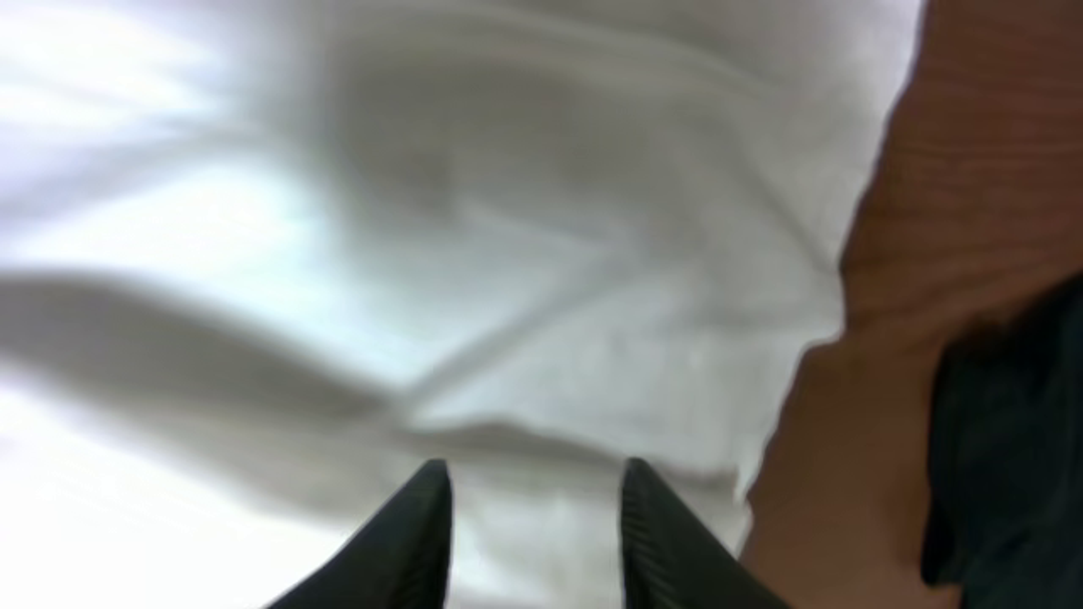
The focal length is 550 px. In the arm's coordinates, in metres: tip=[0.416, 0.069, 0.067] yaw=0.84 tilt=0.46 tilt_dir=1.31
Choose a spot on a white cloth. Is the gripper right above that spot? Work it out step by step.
White cloth: pixel (408, 229)
Where the gripper would land: (436, 368)
Error right in the picture: about -0.006 m
Error up in the picture: about 0.041 m
Picture right, in the arm's axes = (cos(yaw), sin(yaw)) = (cos(0.84), sin(0.84)) = (0.667, 0.745)
Picture up, in the arm's axes = (-sin(yaw), cos(yaw)) = (-0.745, 0.667)
Move = error right * picture right + error up * picture up = -0.006 * (0.667, 0.745) + 0.041 * (-0.745, 0.667) = (-0.035, 0.023) m
Target = tip + move = (0.416, 0.069) + (-0.035, 0.023) = (0.381, 0.092) m
Distance to move = sqrt((-0.035)^2 + 0.023^2) = 0.042 m
Lined up (within 0.02 m)? 0.042 >= 0.02, so no
